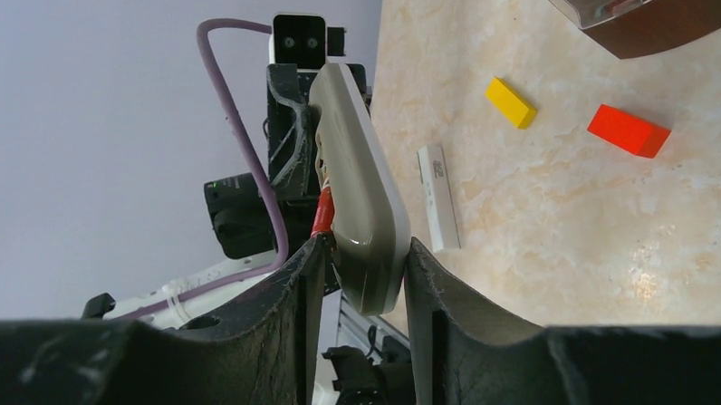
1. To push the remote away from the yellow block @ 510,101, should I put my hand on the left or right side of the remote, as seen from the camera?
right
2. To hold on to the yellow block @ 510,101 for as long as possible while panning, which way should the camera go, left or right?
right
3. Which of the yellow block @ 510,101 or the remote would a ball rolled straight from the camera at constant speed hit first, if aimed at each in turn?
the remote
